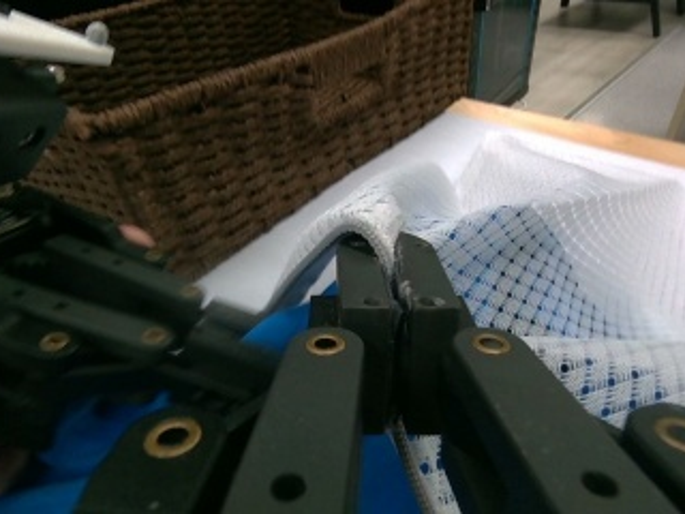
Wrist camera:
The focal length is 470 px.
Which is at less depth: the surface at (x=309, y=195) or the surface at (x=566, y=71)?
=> the surface at (x=309, y=195)
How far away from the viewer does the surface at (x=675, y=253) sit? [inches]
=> approximately 10.3 in
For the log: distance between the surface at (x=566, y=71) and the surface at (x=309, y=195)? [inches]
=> approximately 91.3 in
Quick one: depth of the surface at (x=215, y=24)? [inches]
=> approximately 20.7 in
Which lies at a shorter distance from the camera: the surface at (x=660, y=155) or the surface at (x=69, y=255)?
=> the surface at (x=69, y=255)
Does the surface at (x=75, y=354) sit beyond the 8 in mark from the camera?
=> no
